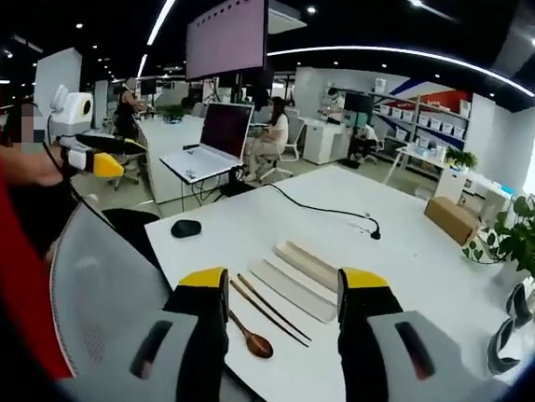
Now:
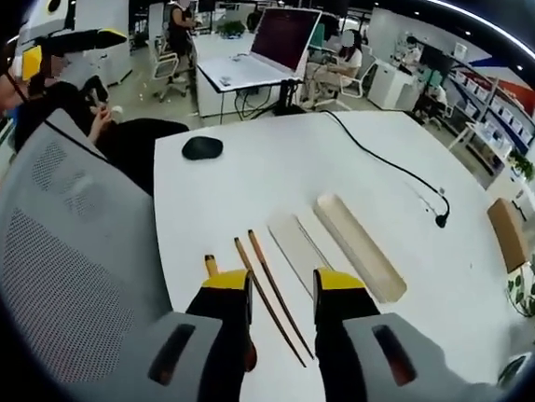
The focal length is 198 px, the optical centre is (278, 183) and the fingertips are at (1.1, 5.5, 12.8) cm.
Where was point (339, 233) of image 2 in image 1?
[300, 264]
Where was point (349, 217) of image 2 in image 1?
[303, 253]
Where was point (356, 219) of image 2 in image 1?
[308, 253]
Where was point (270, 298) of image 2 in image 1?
[268, 311]
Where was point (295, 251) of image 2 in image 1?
[273, 280]
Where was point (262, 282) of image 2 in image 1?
[259, 303]
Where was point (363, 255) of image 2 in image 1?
[325, 275]
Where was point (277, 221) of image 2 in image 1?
[254, 265]
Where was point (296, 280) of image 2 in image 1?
[283, 299]
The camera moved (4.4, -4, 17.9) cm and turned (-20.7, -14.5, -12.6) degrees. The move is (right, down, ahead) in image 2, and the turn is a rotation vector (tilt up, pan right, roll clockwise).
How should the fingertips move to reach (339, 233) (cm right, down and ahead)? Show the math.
Same point in image 1: (300, 264)
Lens distortion: too large to triangulate
Depth ≈ 34.0 cm
Right of the camera ≈ 11.1 cm
Down from the camera ≈ 9.2 cm
Offset = (right, down, depth) - fingertips = (11.1, 9.2, 34.0) - (1.1, 5.5, 12.8) = (10.0, 3.7, 21.2) cm
If I closed now, would that point be between the fingertips? no
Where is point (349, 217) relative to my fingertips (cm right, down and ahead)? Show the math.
Same point in image 1: (303, 253)
Lens distortion: too large to triangulate
Depth ≈ 35.8 cm
Right of the camera ≈ 13.6 cm
Down from the camera ≈ 6.7 cm
Offset = (right, down, depth) - fingertips = (13.6, 6.7, 35.8) - (1.1, 5.5, 12.8) = (12.5, 1.2, 23.0) cm
If I closed now, would that point be between the fingertips? no
